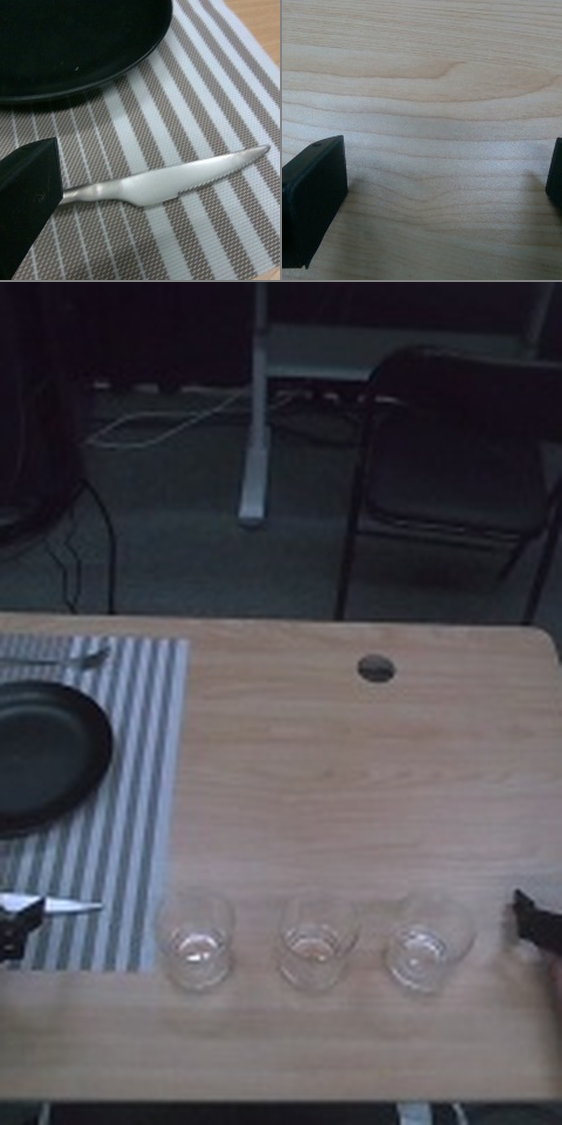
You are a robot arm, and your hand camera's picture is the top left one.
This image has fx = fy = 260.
[INFO] the striped placemat @ (213,105) distance from the silver knife @ (166,182): 74mm.
[INFO] the silver knife @ (166,182)/the striped placemat @ (213,105) farther from lens: The striped placemat.
[INFO] Euclidean distance the spot at (269,195) to the spot at (179,78): 108mm.
[INFO] dist the spot at (206,249) to the spot at (175,21): 200mm.
[INFO] the spot at (96,254) distance from the spot at (218,98): 137mm.
